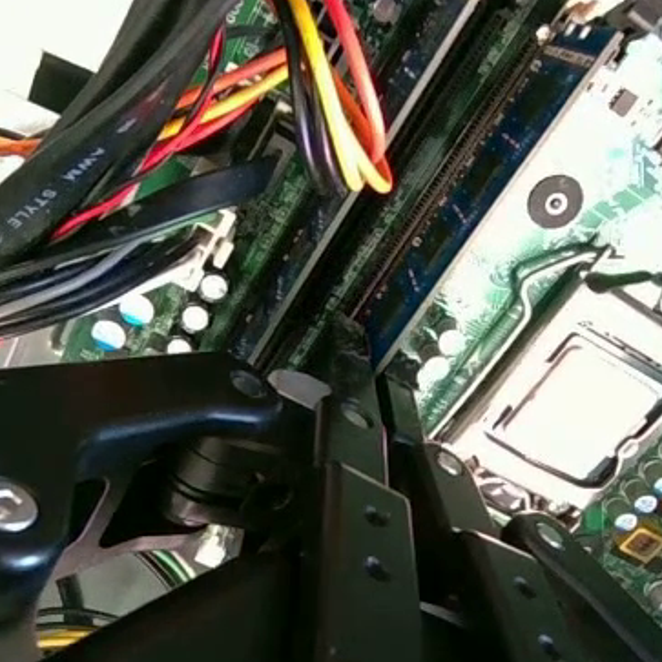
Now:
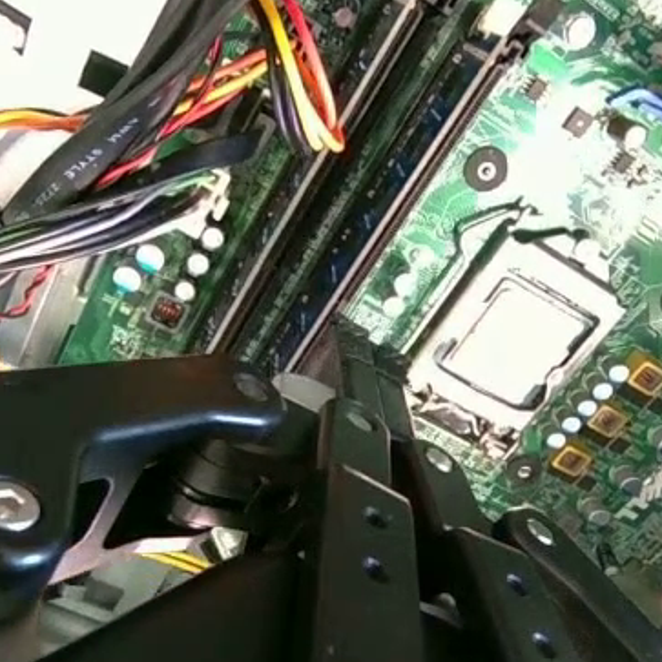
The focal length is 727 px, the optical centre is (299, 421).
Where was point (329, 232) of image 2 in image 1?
[358, 276]
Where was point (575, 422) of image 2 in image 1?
[650, 501]
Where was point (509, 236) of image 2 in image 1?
[581, 283]
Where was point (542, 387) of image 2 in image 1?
[612, 460]
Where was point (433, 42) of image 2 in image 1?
[495, 42]
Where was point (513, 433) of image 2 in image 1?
[573, 511]
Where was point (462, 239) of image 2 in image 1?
[522, 287]
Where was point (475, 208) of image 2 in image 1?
[539, 249]
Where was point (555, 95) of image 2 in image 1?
[647, 110]
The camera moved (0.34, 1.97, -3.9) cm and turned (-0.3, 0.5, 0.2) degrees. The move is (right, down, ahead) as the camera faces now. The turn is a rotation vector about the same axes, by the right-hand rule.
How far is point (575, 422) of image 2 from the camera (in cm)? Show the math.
Match in image 1: (650, 501)
Lens distortion: small
With the camera's turn undone = (650, 501) rotated by (0.3, -0.5, -0.2) degrees = (642, 496)
Shift in y = 496 - 422 = 74 px
Pixels from centre = 496 - 421 = 75 px
Depth = (focal length * move down - pixels from centre * move ahead) / shift = (727 * 1.97 - 75 * (-3.9)) / 74 = (1432.19 - (-292.5)) / 74 = 1724.69 / 74 = 23.3 cm
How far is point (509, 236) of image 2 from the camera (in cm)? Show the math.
Match in image 1: (581, 283)
Lens distortion: small
With the camera's turn undone = (581, 283) rotated by (0.3, -0.5, -0.2) degrees = (574, 279)
Shift in x = 574 - 509 = 65 px
Pixels from centre = 574 - 299 = 275 px
Depth = (focal length * move right - pixels from centre * move ahead) / shift = (727 * 0.34 - 275 * (-3.9)) / 65 = (247.18 - (-1072.5)) / 65 = 1319.68 / 65 = 20.3 cm
